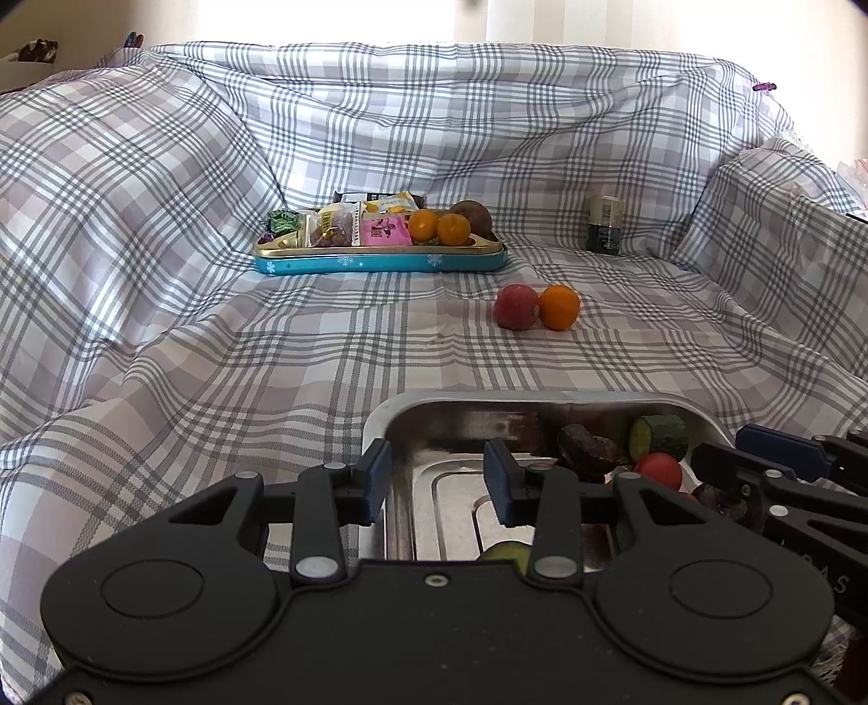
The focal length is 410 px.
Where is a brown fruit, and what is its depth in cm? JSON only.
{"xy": [472, 217], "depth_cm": 47.3}
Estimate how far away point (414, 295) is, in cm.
39.9
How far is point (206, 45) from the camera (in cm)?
42.4
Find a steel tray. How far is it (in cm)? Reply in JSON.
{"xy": [543, 399], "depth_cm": 24.5}
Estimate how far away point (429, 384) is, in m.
0.277
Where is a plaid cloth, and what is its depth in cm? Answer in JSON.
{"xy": [217, 353], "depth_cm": 28.2}
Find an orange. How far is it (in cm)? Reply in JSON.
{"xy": [559, 308], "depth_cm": 34.2}
